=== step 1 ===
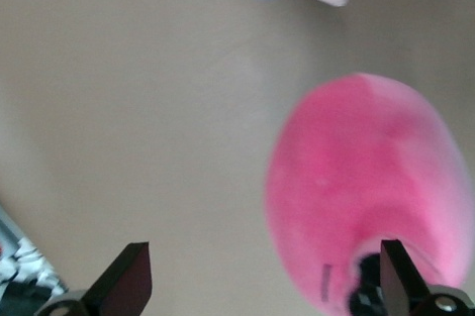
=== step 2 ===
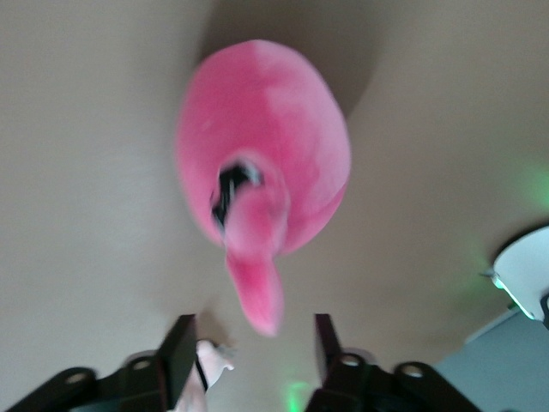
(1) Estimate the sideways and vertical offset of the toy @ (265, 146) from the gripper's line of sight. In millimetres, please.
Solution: 4 right / 92 up
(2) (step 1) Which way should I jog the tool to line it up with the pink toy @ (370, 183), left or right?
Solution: right
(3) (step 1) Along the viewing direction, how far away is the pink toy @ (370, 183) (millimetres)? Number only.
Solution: 210
